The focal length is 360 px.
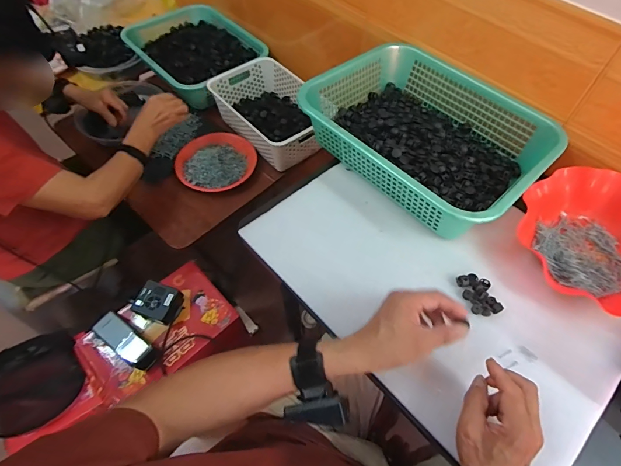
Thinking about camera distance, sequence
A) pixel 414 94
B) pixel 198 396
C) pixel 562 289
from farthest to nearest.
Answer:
pixel 414 94, pixel 562 289, pixel 198 396

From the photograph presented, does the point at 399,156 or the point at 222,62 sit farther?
the point at 222,62

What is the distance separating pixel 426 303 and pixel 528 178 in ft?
0.854

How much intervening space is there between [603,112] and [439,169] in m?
0.267

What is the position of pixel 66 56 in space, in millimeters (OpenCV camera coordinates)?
(-484, -352, 766)

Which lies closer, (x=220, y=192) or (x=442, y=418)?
(x=442, y=418)

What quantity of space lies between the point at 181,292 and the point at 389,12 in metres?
0.754

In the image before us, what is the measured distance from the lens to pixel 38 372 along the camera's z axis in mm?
925

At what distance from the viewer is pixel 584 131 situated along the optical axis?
0.577m

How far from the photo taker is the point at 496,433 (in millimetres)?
352

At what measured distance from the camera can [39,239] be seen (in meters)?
0.919

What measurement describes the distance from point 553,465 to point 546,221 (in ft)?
1.131

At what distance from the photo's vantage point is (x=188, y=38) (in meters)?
1.160

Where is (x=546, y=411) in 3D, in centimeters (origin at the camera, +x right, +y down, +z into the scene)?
(29.2, 22.1, 43.1)

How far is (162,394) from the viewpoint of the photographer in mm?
394

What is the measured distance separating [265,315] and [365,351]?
934mm

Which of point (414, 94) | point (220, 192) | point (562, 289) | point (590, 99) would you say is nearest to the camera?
point (562, 289)

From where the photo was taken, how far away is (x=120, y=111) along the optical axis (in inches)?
37.85

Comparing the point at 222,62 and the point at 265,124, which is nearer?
the point at 265,124

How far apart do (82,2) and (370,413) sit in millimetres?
1546

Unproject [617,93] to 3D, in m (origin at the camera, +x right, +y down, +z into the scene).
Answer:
(0.459, -0.209, 0.512)

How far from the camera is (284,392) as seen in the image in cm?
41.5

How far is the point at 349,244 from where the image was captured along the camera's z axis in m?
0.594
